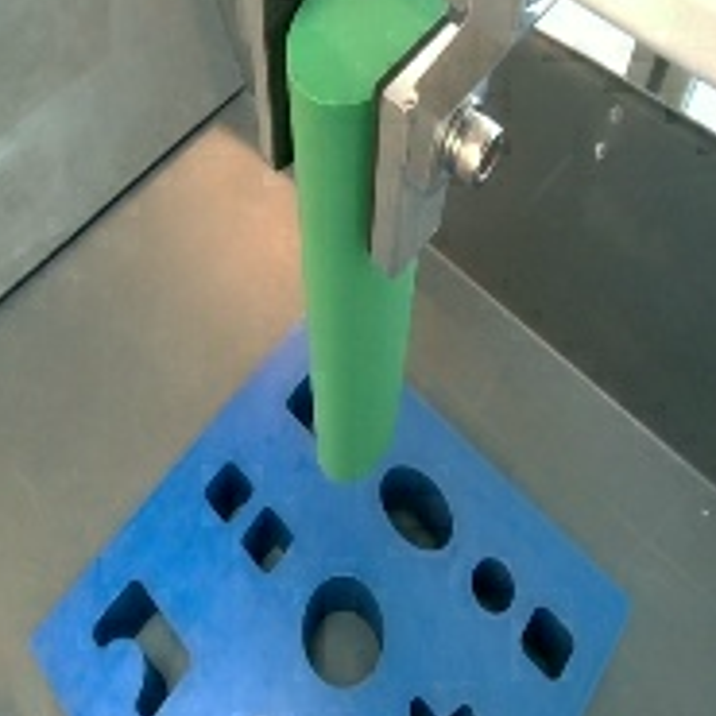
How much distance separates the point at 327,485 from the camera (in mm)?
358

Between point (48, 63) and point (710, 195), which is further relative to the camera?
point (48, 63)

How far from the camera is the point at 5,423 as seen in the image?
42.4cm

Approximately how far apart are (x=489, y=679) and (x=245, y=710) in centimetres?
12.4

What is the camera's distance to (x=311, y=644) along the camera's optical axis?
1.191 feet

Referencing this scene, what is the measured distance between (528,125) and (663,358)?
0.14 m

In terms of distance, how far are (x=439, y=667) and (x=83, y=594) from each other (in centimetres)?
19.4

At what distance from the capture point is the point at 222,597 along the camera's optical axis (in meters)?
0.33

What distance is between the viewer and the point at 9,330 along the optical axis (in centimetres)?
45.8

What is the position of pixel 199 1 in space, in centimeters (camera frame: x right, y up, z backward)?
(-14.9, 25.1, -54.3)

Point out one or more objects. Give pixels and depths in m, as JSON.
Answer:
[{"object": "peg", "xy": [354, 284], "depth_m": 0.150}]

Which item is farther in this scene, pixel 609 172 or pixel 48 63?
pixel 48 63

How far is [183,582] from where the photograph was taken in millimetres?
333

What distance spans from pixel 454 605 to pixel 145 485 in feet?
0.70

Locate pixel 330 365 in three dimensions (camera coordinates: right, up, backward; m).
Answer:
(-0.008, -0.002, -0.180)

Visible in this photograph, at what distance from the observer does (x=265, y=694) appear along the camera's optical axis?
1.023ft

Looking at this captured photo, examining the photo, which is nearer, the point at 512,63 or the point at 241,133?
the point at 512,63

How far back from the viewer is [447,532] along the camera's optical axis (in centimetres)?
36.7
